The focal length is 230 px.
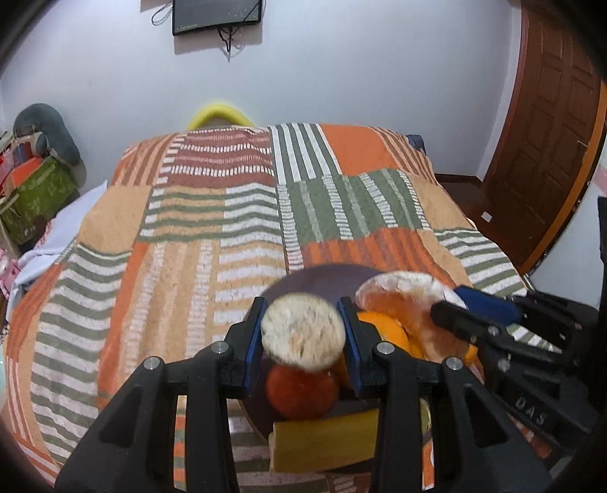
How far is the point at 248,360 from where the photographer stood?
0.243ft

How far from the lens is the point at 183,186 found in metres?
0.305

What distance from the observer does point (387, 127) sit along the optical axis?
122.3cm

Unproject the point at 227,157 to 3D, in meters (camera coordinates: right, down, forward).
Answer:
(-0.132, -0.150, 0.370)

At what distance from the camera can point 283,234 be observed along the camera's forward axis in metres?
0.287

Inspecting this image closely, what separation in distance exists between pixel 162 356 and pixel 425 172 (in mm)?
502

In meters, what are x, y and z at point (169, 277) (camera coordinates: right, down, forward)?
(-0.144, 0.036, 0.219)

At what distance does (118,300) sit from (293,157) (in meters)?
0.347

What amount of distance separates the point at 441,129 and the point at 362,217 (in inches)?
60.02

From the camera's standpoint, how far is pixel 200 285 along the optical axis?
21.6 centimetres

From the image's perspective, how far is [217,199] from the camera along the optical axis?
0.308 m

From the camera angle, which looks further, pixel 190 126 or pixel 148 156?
pixel 190 126

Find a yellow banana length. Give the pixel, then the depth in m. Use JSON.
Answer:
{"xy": [326, 440], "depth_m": 0.095}

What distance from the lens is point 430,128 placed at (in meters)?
1.264

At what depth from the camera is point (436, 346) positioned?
0.127m

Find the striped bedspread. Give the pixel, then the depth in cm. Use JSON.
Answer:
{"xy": [213, 212], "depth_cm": 29.2}

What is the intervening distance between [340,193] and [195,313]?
0.249 m

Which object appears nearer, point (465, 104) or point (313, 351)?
point (313, 351)

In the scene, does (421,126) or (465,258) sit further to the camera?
(421,126)
